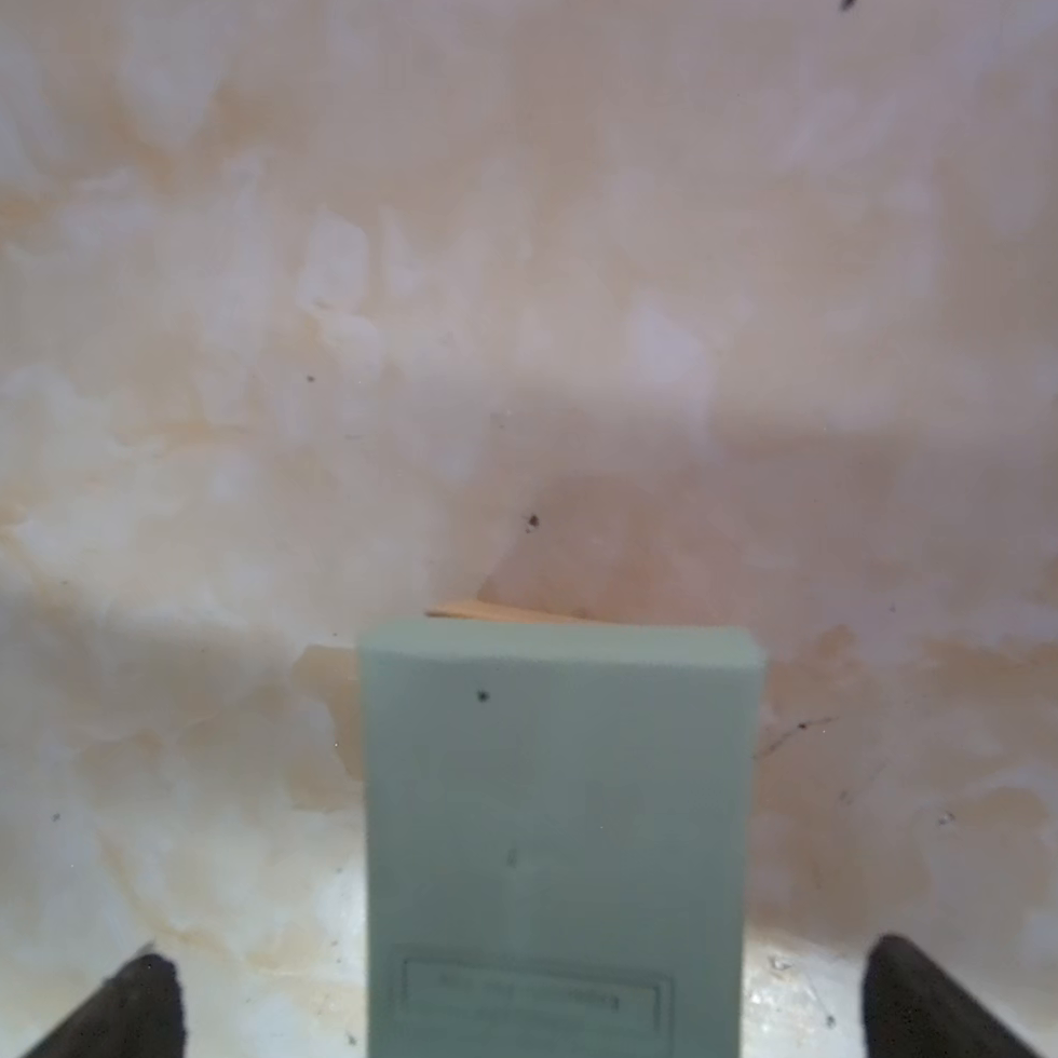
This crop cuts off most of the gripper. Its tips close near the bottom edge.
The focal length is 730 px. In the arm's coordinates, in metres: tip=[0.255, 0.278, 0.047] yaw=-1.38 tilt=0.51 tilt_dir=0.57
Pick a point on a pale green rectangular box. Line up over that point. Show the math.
Pale green rectangular box: at (557, 827)
Going straight down, the gripper lands at: (528, 987)
Offset right in the picture ≈ 0.005 m
Offset up in the picture ≈ 0.020 m
Picture right, in the arm's axes = (cos(yaw), sin(yaw)) = (cos(-1.38), sin(-1.38)) = (0.190, -0.982)
Picture up, in the arm's axes = (-sin(yaw), cos(yaw)) = (0.982, 0.190)
Move = offset right × picture right + offset up × picture up = 0.005 × (0.190, -0.982) + 0.020 × (0.982, 0.190) = (0.021, -0.001) m
Goal = tip + move = (0.255, 0.278) + (0.021, -0.001) = (0.276, 0.277) m
Length of the move = √(0.021² + (-0.001)²) = 0.021 m
Already lined up (within 0.02 m)? 0.021 ≥ 0.02, so no
